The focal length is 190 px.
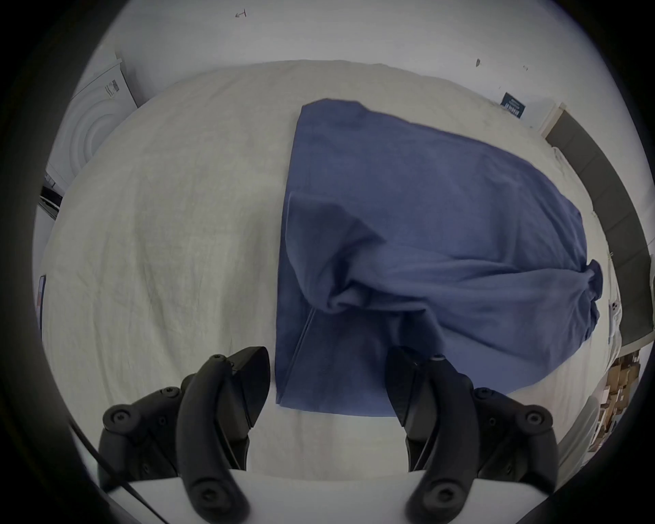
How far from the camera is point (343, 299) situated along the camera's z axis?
14.4cm

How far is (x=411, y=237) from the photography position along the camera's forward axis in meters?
0.170

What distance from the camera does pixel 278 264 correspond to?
0.434 feet

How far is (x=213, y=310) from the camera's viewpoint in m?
0.118

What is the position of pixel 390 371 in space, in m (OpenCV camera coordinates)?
(0.045, 0.078, 0.120)

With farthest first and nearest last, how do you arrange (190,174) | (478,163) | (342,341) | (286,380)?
(478,163) > (190,174) > (342,341) > (286,380)

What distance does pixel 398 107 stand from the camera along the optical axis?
0.797ft

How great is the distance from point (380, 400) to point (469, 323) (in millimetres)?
107

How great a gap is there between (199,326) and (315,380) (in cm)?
8.9

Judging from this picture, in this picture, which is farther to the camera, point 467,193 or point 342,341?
point 467,193

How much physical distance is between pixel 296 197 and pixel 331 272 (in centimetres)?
6.5

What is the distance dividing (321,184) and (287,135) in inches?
3.58

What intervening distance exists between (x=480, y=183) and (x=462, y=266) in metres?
0.131

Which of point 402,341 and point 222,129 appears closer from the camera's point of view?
point 402,341

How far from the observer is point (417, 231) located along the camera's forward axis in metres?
0.174

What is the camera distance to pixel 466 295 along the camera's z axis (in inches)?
5.75

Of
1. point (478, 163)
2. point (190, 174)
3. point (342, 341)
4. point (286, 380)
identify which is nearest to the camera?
point (286, 380)

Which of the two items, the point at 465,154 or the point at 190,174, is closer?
the point at 190,174

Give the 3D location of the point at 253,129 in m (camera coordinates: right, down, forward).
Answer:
(-0.092, -0.165, 0.191)

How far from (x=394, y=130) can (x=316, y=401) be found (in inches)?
11.30

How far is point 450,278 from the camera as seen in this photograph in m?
0.156

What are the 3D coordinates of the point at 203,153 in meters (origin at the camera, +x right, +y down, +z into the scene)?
(-0.147, -0.129, 0.173)

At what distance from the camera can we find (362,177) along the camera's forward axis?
16.2 centimetres
